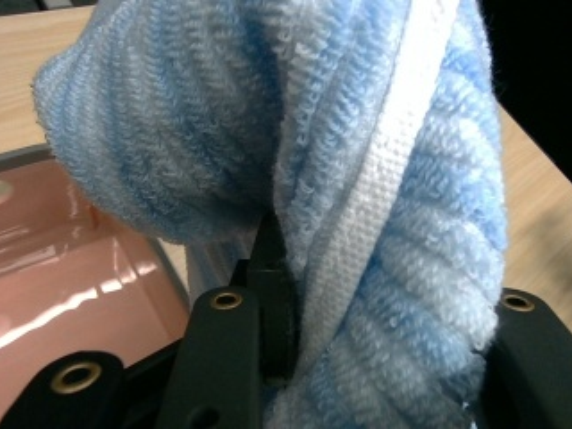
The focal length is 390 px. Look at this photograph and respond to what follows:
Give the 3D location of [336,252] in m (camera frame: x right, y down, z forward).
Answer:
(0.009, 0.007, 0.067)

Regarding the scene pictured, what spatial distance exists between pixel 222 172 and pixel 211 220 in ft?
0.056

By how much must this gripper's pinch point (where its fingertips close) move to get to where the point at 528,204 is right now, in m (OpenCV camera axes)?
(0.284, -0.019, 0.350)

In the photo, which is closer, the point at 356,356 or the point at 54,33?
the point at 356,356

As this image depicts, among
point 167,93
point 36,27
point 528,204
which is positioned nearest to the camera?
point 167,93

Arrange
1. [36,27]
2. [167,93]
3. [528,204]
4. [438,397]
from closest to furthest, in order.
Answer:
1. [438,397]
2. [167,93]
3. [36,27]
4. [528,204]

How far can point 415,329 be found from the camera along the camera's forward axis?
0.198ft

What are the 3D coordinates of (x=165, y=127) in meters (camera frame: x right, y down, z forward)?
(-0.026, -0.019, 0.085)

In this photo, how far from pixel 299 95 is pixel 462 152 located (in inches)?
1.13

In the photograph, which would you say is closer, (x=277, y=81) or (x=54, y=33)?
(x=277, y=81)

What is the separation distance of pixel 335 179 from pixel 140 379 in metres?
0.047

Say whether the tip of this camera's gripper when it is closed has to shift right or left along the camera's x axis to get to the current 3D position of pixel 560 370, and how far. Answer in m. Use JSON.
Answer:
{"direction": "right", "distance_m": 0.022}

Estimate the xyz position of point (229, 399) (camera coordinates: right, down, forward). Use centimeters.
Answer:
(-0.7, 2.5, 5.2)

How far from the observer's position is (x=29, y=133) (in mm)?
338

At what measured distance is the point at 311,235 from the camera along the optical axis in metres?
0.071

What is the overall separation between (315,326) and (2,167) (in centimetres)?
24.3

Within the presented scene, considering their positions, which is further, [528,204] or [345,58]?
[528,204]

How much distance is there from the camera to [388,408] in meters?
0.061

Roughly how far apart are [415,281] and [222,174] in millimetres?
49

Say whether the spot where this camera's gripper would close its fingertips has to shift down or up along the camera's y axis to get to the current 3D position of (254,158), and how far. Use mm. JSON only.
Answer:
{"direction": "up", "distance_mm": 19}

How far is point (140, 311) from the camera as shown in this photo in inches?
11.43

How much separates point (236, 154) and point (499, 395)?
0.221 feet

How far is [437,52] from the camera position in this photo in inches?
2.44

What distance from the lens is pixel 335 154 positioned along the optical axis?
6.6cm

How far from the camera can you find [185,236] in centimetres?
10.7

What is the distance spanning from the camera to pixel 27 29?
0.386 meters

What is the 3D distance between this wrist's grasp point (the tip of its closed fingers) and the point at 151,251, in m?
0.236
